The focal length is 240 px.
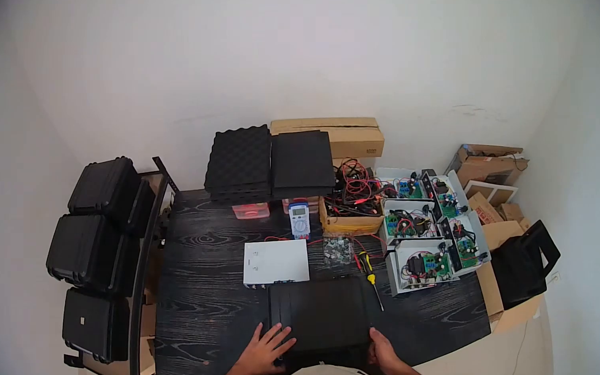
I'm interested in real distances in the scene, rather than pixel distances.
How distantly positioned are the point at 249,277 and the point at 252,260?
0.195 feet

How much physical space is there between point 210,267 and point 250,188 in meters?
0.33

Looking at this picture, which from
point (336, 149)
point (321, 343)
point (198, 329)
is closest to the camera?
point (321, 343)

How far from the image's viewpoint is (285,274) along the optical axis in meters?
0.71

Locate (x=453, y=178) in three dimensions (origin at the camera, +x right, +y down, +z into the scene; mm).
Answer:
(630, -37, 858)

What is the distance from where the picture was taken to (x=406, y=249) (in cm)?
72.5

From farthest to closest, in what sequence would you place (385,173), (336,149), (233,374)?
(336,149) → (385,173) → (233,374)

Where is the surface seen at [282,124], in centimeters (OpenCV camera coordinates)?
(-8.8, -32.0, 120.8)

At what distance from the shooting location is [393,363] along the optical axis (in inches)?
17.36

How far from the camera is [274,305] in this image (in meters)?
0.60

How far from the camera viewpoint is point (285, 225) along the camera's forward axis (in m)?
0.87

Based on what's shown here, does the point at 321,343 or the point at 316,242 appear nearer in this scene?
the point at 321,343

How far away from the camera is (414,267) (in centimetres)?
68.1

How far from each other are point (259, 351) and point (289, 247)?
352 millimetres

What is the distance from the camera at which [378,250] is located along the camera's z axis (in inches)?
31.75

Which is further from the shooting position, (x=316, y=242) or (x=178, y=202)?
(x=178, y=202)

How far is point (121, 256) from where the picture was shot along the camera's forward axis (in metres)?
0.62

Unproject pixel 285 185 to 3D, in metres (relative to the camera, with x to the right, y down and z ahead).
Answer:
(-0.044, -0.005, 0.740)

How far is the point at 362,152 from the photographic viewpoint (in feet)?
3.87

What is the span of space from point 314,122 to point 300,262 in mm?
731

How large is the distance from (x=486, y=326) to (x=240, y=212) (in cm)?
106.2

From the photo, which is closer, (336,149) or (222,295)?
(222,295)

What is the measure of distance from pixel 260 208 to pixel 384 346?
61.7cm
